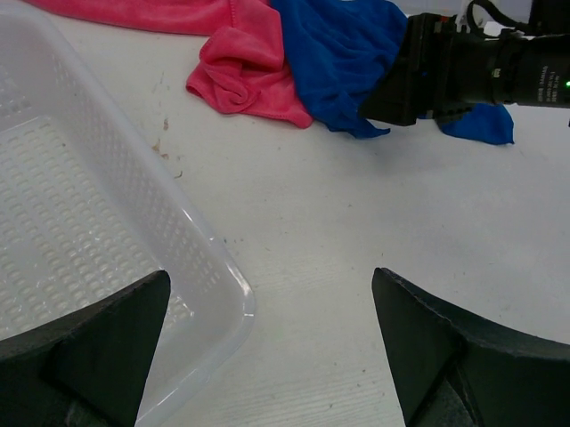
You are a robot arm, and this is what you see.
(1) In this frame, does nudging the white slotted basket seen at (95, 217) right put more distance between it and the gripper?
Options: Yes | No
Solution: No
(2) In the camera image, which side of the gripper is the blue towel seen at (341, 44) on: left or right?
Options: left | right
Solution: right
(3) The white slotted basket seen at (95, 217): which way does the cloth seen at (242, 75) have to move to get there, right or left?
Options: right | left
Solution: left
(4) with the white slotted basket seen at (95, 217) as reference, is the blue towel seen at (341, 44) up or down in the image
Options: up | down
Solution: up
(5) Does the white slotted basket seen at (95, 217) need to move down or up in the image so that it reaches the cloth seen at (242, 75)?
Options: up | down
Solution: up
